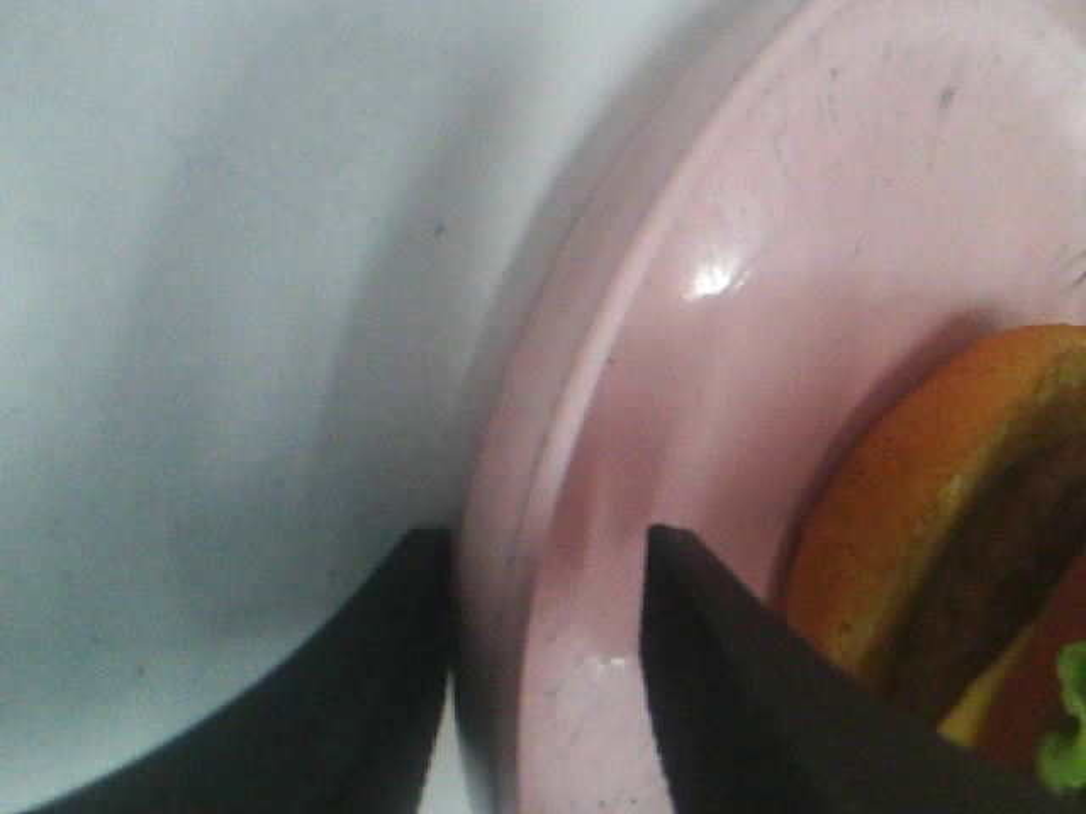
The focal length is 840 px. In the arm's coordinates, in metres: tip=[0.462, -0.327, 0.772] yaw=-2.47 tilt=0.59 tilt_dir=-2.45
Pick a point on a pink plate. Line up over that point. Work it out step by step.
Pink plate: at (764, 306)
Where the gripper would land: (533, 584)
Gap right in the image: about 0.044 m
Gap up in the image: about 0.035 m
Image right, in the arm's axes = (cos(yaw), sin(yaw)) = (cos(-2.47), sin(-2.47)) = (-0.783, -0.622)
Image up, in the arm's axes = (-sin(yaw), cos(yaw)) = (0.622, -0.783)
Move = gap right * image right + gap up * image up = 0.044 * (-0.783, -0.622) + 0.035 * (0.622, -0.783) = (-0.013, -0.055) m
Goal = tip + move = (0.462, -0.327) + (-0.013, -0.055) = (0.449, -0.382) m
Distance to move = sqrt((-0.013)^2 + (-0.055)^2) = 0.057 m
Lined up already (within 0.02 m)? 0.057 >= 0.02, so no
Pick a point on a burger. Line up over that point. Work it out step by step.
Burger: at (952, 528)
Where the gripper would land: (533, 584)
Gap right in the image: about 0.065 m
Gap up in the image: about 0.001 m
Image right, in the arm's axes = (cos(yaw), sin(yaw)) = (cos(-2.47), sin(-2.47)) = (-0.783, -0.622)
Image up, in the arm's axes = (-sin(yaw), cos(yaw)) = (0.622, -0.783)
Move = gap right * image right + gap up * image up = 0.065 * (-0.783, -0.622) + 0.001 * (0.622, -0.783) = (-0.050, -0.041) m
Goal = tip + move = (0.462, -0.327) + (-0.050, -0.041) = (0.412, -0.368) m
Distance to move = sqrt((-0.050)^2 + (-0.041)^2) = 0.065 m
Lined up already (within 0.02 m)? 0.065 >= 0.02, so no
